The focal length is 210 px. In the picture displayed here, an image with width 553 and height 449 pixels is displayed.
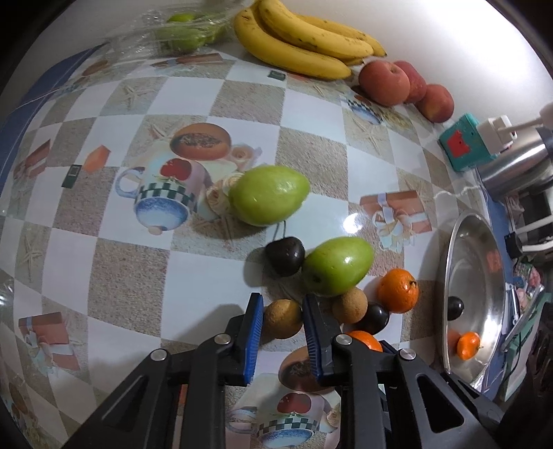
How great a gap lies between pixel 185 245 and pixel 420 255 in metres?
0.22

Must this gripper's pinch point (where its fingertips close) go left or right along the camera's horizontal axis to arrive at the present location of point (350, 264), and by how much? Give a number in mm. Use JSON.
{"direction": "right", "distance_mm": 44}

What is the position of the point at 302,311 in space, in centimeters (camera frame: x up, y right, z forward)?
(-4.1, 1.4, 12.3)

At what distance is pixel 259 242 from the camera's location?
150mm

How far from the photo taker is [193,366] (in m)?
0.06

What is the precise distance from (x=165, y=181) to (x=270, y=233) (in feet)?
0.30

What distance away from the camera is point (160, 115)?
14.9 cm

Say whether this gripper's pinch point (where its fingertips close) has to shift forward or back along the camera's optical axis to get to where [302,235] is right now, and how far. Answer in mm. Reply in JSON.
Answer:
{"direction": "forward", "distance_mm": 28}

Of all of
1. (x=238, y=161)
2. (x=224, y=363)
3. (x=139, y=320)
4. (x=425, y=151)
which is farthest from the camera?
(x=425, y=151)

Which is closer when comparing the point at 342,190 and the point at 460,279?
the point at 342,190

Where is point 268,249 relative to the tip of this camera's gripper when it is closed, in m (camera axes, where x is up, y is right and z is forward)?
(0.031, -0.007, 0.005)

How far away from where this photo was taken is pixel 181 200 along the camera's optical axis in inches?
5.60

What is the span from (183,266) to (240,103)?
0.515ft

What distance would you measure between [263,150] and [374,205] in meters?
0.11

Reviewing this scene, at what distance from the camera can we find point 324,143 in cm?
18.0

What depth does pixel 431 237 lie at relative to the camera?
196mm

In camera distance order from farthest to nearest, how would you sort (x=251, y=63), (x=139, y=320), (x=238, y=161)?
(x=251, y=63) > (x=238, y=161) > (x=139, y=320)

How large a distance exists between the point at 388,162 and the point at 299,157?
10.7cm

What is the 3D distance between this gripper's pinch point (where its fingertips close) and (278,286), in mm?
17

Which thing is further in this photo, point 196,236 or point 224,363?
point 196,236

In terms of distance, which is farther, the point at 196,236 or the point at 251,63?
the point at 251,63

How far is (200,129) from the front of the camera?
0.512ft

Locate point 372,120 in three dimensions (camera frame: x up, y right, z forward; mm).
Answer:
(150, 113, 210)

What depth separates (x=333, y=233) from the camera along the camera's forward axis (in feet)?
0.54

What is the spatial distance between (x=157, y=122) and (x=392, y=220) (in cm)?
24.0

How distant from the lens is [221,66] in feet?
0.58

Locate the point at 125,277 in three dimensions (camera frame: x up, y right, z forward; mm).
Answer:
(-25, -109, 121)
